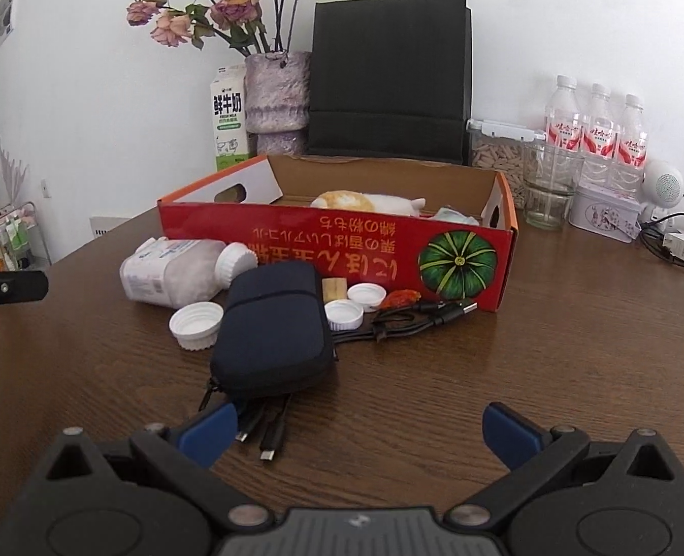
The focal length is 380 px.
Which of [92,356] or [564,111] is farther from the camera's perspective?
[564,111]

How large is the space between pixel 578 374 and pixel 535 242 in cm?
24.4

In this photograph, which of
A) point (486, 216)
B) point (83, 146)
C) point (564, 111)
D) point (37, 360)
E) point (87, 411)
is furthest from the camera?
point (83, 146)

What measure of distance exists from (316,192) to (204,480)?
50.5 centimetres

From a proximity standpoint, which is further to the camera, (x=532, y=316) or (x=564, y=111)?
(x=564, y=111)

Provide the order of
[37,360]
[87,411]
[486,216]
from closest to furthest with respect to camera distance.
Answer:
[87,411]
[37,360]
[486,216]

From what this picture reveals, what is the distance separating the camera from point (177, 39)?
1.693 feet

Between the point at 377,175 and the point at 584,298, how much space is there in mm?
307

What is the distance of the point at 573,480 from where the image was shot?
68 millimetres

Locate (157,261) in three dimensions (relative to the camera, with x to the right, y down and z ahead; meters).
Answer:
(-0.152, -0.016, 0.286)

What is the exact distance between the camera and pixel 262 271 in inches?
11.60

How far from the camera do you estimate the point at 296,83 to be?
59.4 cm

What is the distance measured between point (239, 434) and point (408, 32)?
0.565 m

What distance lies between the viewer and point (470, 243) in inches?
10.42

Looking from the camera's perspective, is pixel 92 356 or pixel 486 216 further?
pixel 486 216

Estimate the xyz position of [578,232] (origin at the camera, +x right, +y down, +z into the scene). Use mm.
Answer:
(336, -73, 463)

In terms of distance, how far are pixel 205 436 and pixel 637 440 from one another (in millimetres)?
118

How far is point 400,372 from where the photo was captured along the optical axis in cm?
23.1

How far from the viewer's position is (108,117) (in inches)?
36.77

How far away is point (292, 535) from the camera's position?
47 millimetres

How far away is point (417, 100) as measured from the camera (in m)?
0.522

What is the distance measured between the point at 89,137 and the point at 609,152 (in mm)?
1413

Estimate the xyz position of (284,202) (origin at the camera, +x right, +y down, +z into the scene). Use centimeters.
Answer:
(-8.4, -11.1, 54.5)
